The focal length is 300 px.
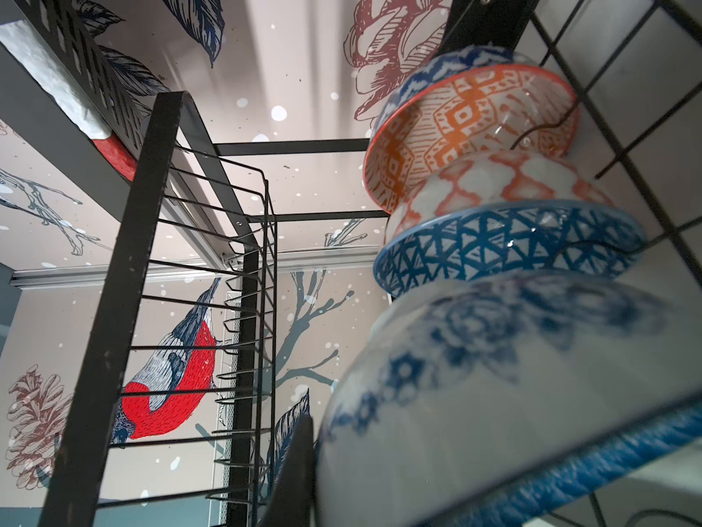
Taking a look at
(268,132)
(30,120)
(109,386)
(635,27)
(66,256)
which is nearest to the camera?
(109,386)

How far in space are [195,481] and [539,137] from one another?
2.534ft

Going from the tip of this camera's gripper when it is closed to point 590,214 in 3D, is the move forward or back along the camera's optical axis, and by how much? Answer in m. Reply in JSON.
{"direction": "forward", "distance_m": 0.022}

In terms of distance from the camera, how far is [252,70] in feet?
1.166

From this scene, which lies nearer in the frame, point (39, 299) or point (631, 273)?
point (631, 273)

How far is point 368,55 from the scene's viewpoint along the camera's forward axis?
356 mm

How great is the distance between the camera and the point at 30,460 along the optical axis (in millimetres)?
572

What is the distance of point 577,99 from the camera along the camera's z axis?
153mm

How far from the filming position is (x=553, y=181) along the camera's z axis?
11.8cm

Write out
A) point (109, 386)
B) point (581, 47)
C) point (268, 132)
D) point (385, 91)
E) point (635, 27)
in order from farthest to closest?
point (268, 132), point (385, 91), point (581, 47), point (635, 27), point (109, 386)

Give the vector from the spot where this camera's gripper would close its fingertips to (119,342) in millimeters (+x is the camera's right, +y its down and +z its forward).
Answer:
(-85, -19, 19)

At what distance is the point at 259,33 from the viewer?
321 mm

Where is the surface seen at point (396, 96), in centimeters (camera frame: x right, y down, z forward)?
(2.4, -8.4, 16.1)

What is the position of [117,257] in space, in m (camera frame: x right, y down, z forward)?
(-0.109, -0.003, 0.127)

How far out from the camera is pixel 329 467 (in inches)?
2.45

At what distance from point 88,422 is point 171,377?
0.671 metres

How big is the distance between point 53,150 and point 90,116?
0.144ft

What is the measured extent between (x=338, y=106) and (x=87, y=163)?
302 millimetres

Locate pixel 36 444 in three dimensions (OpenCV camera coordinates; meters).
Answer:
(-0.683, 0.368, 0.583)

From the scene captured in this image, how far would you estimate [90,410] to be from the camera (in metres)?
0.102

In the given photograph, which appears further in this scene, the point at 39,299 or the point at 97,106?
the point at 39,299

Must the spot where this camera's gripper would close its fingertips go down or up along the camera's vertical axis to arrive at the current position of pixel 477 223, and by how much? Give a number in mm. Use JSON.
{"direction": "up", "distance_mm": 65}

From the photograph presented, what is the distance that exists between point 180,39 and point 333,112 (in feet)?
0.658

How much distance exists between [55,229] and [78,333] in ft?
0.839

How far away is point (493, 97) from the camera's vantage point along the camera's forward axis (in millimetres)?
188

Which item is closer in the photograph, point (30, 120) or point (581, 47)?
point (581, 47)

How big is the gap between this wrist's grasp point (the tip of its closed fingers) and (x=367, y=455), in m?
0.044
